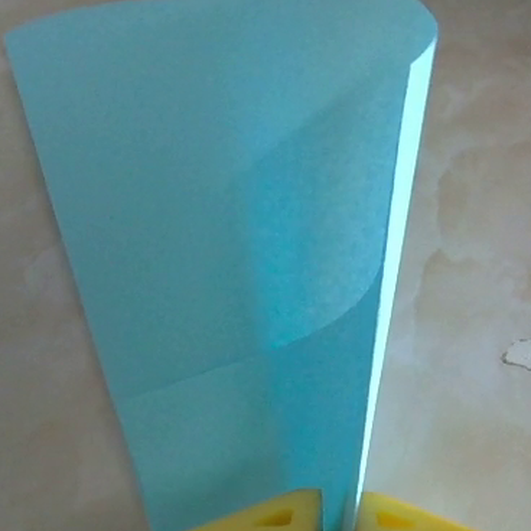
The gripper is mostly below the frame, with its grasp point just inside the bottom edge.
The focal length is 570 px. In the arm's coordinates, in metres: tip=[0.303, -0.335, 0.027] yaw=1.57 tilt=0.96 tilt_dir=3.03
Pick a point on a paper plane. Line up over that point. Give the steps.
Paper plane: pixel (240, 248)
Spot straight below the gripper: (325, 529)
Offset right in the image ≈ -0.020 m
Offset up in the image ≈ 0.058 m
Image right, in the arm's axes = (cos(yaw), sin(yaw)) = (cos(1.57), sin(1.57)) = (0.001, 1.000)
Image up, in the arm's axes = (-sin(yaw), cos(yaw)) = (-1.000, 0.001)
Move = offset right × image right + offset up × image up = -0.020 × (0.001, 1.000) + 0.058 × (-1.000, 0.001) = (-0.058, -0.020) m
New position = tip + move = (0.303, -0.335) + (-0.058, -0.020) = (0.245, -0.355) m
Distance to move = √((-0.058)² + (-0.020)²) = 0.061 m
Lined up already (within 0.02 m)? 0.061 ≥ 0.02, so no
